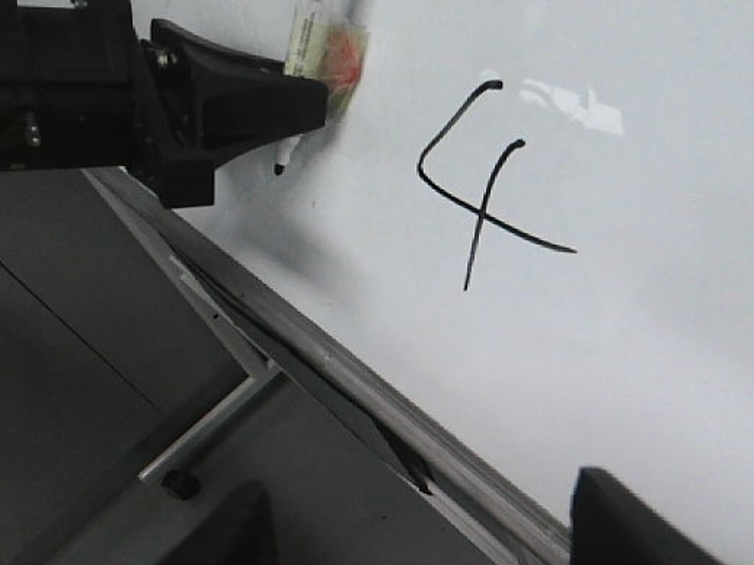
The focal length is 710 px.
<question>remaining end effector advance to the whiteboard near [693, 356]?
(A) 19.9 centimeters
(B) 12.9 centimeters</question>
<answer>(B) 12.9 centimeters</answer>
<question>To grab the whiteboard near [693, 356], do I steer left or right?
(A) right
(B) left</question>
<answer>(A) right</answer>
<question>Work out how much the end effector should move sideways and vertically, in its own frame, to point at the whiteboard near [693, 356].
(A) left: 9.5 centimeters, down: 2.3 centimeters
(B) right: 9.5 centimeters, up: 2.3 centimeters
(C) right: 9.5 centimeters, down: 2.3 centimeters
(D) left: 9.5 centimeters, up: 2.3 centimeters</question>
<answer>(C) right: 9.5 centimeters, down: 2.3 centimeters</answer>
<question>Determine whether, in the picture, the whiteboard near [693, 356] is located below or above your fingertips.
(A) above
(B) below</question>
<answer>(A) above</answer>
